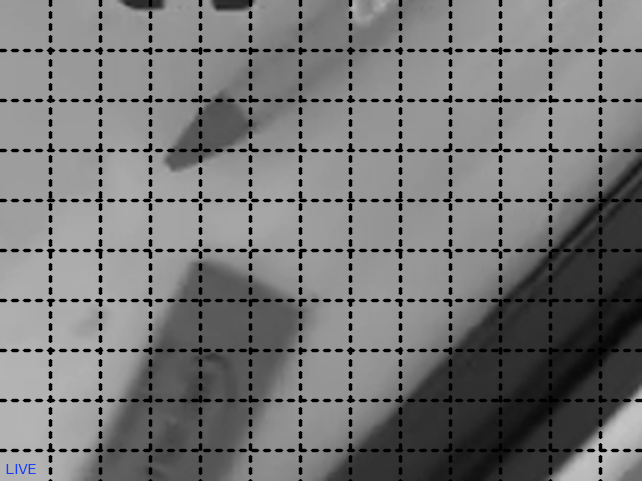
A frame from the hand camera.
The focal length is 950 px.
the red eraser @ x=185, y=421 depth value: 15.2cm.
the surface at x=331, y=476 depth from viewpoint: 15.3cm.
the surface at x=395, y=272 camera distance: 15.1cm.
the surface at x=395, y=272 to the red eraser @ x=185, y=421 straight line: 4.1cm.
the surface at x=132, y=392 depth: 15.4cm.
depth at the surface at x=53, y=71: 15.5cm.
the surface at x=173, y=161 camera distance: 15.3cm.
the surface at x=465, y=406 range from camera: 13.6cm.
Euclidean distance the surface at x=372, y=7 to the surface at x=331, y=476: 7.5cm.
